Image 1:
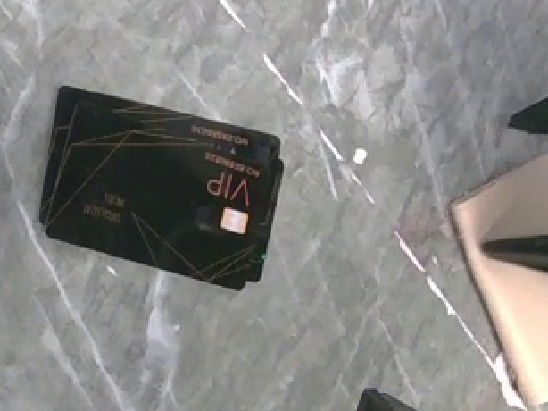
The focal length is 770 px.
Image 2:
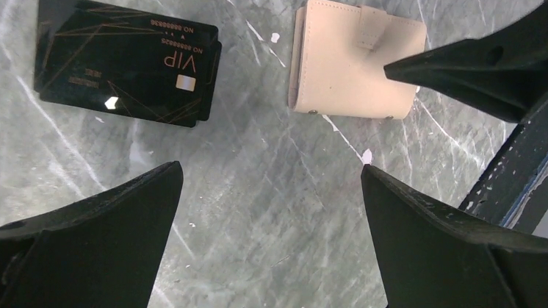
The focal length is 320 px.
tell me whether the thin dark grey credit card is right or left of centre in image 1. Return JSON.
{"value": "left"}

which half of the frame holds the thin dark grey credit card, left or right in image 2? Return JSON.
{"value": "left"}

